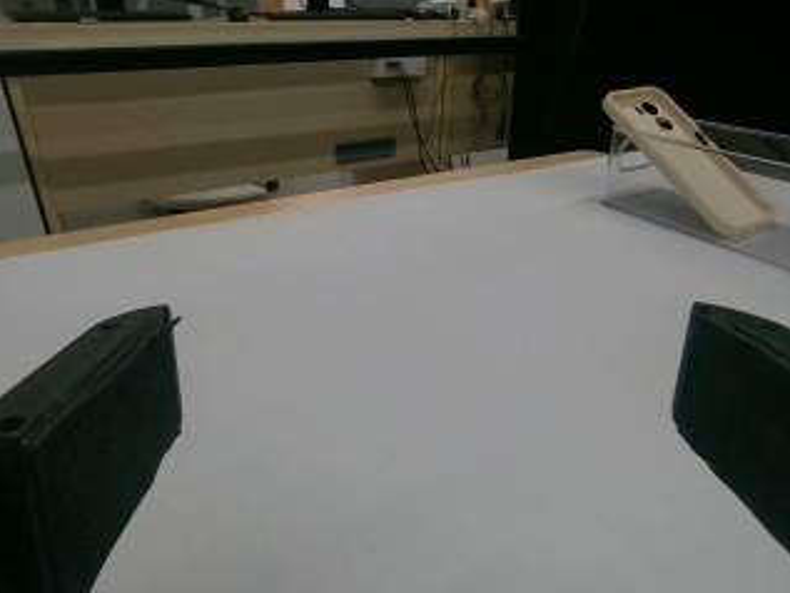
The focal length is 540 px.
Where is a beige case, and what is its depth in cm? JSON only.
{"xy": [706, 175], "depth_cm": 46.5}
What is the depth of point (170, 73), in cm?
133.8
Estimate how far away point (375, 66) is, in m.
1.579
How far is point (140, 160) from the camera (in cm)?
140.0
